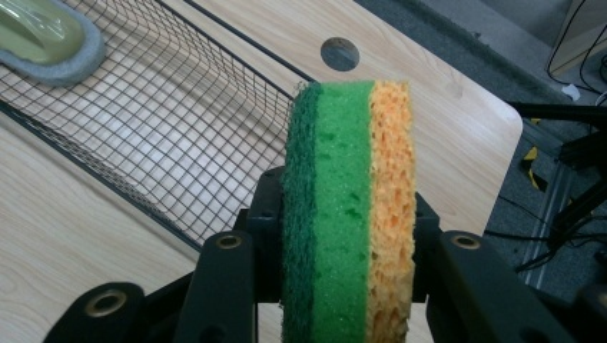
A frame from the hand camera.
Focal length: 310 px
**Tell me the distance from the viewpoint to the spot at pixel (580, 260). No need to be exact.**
105 cm

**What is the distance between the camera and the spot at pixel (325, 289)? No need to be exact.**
6 cm

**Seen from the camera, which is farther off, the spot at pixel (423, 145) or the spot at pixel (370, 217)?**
the spot at pixel (423, 145)

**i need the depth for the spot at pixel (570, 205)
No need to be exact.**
102 cm

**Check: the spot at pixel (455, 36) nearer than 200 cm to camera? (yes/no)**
yes

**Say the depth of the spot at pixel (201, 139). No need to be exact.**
32 cm

